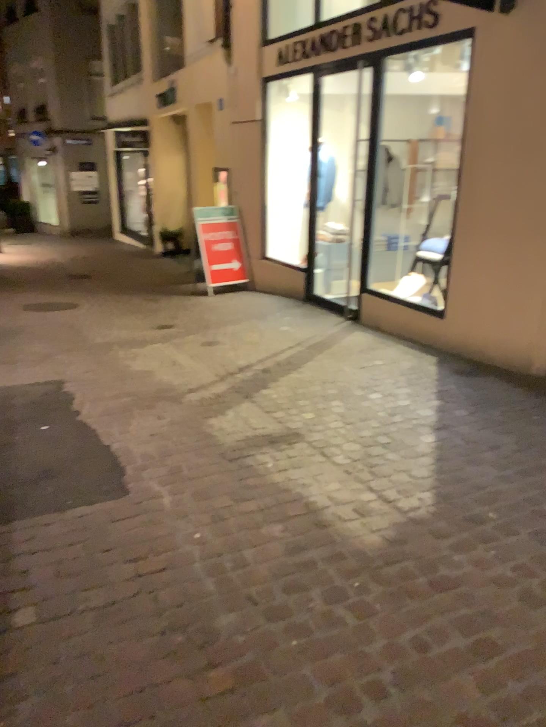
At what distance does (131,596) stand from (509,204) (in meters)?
3.66

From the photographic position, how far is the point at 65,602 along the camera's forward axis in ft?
6.64

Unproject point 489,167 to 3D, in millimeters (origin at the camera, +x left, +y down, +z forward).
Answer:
(-1589, -1376, 4367)

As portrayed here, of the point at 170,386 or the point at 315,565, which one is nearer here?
the point at 315,565

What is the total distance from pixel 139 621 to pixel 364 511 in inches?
43.0

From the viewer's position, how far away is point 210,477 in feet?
9.63

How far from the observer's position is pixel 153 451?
323 cm

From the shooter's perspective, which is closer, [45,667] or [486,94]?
[45,667]

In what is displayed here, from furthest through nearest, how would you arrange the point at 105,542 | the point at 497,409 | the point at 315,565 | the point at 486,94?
the point at 486,94, the point at 497,409, the point at 105,542, the point at 315,565

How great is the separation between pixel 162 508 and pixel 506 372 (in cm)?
291

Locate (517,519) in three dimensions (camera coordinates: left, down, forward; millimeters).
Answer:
(-1037, 694, 2520)

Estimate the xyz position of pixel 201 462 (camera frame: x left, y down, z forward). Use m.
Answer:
(0.36, 0.56, 3.09)

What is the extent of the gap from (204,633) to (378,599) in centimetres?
60

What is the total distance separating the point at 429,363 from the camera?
4.70 metres

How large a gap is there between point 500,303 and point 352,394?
4.54ft

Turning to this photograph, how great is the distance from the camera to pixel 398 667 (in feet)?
5.74

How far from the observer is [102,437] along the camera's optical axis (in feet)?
11.2

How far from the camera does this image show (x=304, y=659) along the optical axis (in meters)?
1.78

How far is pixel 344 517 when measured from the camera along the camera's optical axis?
258 cm

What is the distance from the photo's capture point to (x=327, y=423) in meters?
3.60

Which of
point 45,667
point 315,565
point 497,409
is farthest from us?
point 497,409

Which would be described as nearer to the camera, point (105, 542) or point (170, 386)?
point (105, 542)

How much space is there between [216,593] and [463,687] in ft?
2.76
